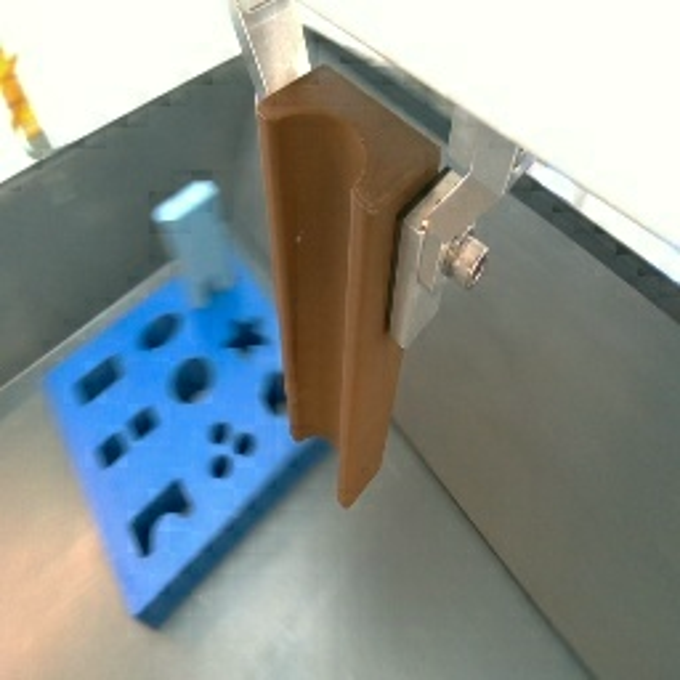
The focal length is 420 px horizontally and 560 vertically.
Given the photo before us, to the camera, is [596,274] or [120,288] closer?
[596,274]

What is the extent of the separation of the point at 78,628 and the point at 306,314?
1.203 feet

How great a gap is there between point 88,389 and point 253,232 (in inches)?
9.92

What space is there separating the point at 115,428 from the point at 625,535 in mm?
456

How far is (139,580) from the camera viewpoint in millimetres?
343

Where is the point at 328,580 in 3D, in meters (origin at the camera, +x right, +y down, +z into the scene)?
(-0.004, 0.169, 0.386)

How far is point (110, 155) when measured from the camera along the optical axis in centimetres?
48.0

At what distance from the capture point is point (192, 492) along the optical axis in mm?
375

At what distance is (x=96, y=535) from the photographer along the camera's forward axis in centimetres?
40.9

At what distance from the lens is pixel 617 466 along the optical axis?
0.33 metres

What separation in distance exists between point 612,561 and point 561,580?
4.2 cm

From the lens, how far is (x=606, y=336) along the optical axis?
1.087 ft

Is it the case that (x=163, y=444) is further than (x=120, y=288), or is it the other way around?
(x=120, y=288)

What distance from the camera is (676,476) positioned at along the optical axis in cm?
30.7

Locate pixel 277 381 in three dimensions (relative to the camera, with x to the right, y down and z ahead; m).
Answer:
(-0.058, 0.033, 0.439)

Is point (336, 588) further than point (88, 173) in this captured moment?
No

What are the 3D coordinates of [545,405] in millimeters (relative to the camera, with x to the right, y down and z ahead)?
(186, 43, 359)

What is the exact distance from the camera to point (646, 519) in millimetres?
318

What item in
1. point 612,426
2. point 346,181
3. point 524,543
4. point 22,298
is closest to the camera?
point 346,181

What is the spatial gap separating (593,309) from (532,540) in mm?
160

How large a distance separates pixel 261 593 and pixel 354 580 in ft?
0.28

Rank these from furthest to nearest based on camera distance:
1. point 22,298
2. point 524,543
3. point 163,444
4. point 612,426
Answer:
point 22,298 → point 163,444 → point 524,543 → point 612,426

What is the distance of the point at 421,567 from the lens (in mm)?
390
